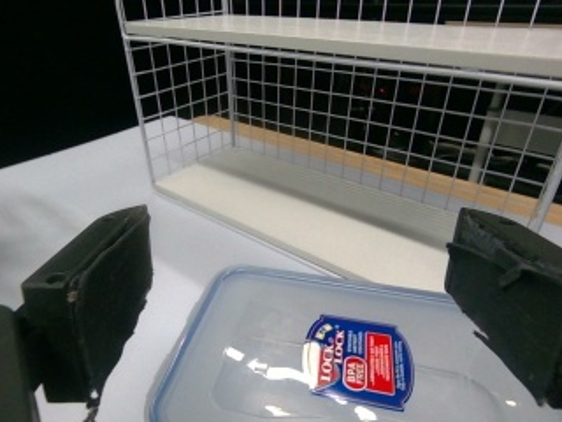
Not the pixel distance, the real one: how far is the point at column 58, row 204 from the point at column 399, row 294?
roughly 414 millimetres
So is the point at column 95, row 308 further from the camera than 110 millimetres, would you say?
nope
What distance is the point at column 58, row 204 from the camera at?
roughly 456 millimetres
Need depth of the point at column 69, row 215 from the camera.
roughly 436 millimetres
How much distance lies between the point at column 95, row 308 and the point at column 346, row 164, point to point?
roughly 493 millimetres
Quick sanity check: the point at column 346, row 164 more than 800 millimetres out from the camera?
nope
